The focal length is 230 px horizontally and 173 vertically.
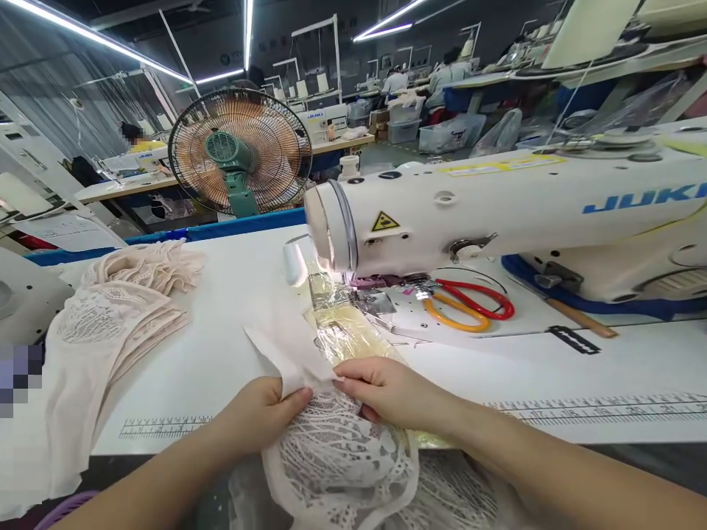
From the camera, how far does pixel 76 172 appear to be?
200.4cm

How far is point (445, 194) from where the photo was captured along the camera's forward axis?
20.0cm

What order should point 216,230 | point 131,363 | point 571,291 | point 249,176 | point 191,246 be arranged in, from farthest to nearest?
point 249,176 > point 216,230 > point 191,246 > point 571,291 > point 131,363

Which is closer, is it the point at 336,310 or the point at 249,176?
the point at 336,310

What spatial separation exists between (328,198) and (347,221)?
3.0 cm

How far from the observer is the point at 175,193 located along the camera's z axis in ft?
4.53

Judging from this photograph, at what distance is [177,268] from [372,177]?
0.41 meters

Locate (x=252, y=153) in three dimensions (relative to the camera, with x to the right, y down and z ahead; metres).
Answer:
(-0.319, -0.488, 0.694)

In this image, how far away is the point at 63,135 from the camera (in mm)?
2002

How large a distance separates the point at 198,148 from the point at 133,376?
33.32 inches

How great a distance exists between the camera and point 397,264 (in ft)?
0.88

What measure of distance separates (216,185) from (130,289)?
1.935 feet

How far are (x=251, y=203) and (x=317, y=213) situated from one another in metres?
0.61

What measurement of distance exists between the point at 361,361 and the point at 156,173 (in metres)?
1.79

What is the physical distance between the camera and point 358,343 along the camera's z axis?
324 millimetres

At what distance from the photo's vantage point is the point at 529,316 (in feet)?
1.26

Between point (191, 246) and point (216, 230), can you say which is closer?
point (191, 246)

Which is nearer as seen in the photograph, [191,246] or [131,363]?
[131,363]

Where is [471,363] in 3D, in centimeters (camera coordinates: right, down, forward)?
(12.5, 14.8, 31.8)

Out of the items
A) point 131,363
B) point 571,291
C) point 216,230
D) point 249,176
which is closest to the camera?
point 131,363

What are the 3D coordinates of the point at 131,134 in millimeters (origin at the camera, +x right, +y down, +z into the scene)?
(-1900, -1560, 1553)

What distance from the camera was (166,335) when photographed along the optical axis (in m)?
0.31

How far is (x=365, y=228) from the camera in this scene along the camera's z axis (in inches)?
7.58
